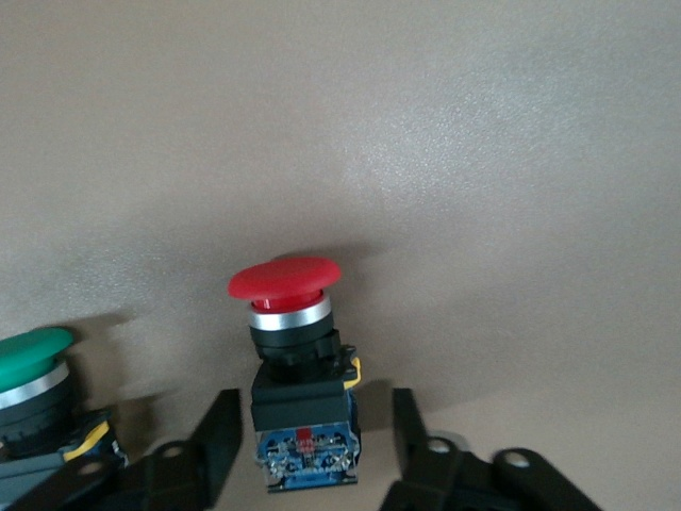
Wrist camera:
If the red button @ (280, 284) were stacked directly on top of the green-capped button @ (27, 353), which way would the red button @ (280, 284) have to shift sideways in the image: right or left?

left

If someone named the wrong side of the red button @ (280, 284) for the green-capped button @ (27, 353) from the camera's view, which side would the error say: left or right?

right

